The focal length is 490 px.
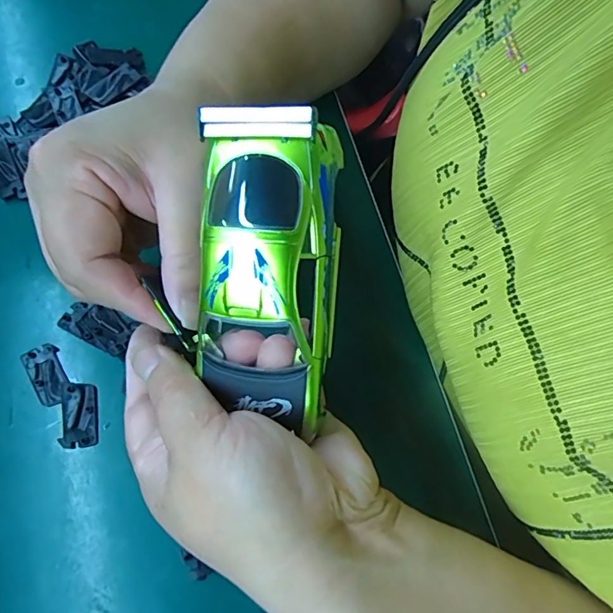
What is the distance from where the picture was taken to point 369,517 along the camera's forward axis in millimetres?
183

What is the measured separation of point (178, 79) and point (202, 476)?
175mm

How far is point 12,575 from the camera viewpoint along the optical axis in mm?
237

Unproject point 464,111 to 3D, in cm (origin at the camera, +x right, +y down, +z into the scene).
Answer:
(6.4, -8.0, 20.0)

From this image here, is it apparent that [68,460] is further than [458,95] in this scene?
Yes

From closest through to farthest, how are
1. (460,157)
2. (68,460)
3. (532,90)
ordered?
(532,90), (460,157), (68,460)

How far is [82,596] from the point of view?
0.778 feet

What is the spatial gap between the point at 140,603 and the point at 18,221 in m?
0.224

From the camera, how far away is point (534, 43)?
17.6 centimetres

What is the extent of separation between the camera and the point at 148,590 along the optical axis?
24.1 centimetres

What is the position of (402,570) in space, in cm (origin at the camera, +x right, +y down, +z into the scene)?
(3.4, 9.4, 17.5)

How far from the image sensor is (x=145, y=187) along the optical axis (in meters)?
0.196

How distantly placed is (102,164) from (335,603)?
17.6 centimetres

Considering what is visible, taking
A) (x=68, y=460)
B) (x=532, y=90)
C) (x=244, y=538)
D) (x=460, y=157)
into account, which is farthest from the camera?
(x=68, y=460)

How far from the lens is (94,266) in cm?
18.8

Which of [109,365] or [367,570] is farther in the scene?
[109,365]

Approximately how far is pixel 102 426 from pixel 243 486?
135 mm

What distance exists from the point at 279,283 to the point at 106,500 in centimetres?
16.3

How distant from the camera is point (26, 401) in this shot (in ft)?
0.864

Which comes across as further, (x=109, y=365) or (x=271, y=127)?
(x=109, y=365)

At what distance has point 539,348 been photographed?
18.2 cm

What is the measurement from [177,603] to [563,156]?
0.262 metres

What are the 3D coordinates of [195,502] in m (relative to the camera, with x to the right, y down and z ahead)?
(-0.037, 0.066, 0.166)
